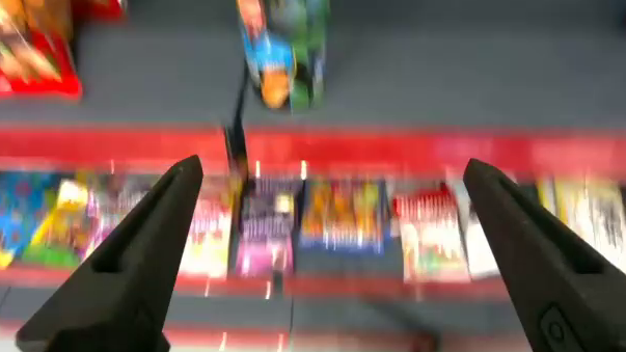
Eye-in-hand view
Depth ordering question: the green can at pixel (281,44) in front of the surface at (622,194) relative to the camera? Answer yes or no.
yes
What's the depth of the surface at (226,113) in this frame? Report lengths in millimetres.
307 millimetres
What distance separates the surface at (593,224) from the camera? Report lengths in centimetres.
67.7 centimetres
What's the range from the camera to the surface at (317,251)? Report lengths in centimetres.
65.6 centimetres
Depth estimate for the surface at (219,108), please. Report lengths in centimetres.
31.0 centimetres
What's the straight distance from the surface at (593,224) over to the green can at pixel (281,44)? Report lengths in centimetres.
74.7 centimetres
